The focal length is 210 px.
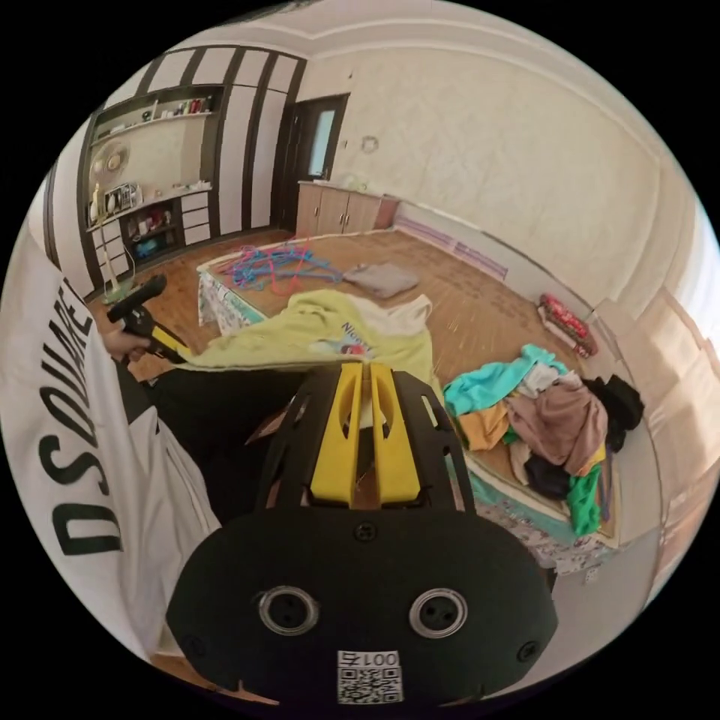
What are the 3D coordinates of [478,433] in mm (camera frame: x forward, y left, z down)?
(512, -320, 187)

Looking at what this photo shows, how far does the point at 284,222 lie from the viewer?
9.921 feet

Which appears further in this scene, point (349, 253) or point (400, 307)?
point (349, 253)

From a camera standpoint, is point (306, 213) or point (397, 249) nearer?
point (397, 249)

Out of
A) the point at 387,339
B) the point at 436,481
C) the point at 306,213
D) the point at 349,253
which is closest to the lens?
the point at 436,481

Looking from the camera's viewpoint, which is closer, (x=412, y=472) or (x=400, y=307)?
(x=412, y=472)

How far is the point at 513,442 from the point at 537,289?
2164 mm

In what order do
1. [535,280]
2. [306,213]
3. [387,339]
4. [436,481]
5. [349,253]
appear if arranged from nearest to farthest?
1. [436,481]
2. [387,339]
3. [349,253]
4. [535,280]
5. [306,213]

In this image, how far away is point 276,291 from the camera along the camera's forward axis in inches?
30.65

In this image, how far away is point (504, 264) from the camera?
5.988 feet

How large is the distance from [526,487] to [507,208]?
2.458 metres

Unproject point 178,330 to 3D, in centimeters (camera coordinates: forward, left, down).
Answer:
(126.7, 142.2, -27.3)

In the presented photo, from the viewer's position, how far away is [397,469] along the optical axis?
65 millimetres

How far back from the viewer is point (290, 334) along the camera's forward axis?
21.57 inches

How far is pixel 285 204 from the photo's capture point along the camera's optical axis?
9.222 feet

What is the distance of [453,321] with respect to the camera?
957 millimetres

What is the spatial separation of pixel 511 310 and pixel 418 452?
1.804m

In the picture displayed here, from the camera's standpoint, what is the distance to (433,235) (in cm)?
207.7

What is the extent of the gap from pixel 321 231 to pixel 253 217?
1511 millimetres

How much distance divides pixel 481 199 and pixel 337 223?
1673mm

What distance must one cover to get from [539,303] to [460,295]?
1420 millimetres

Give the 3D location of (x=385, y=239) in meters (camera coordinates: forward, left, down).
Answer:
(1.760, -0.219, -1.166)

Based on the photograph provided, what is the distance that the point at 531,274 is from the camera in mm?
1712
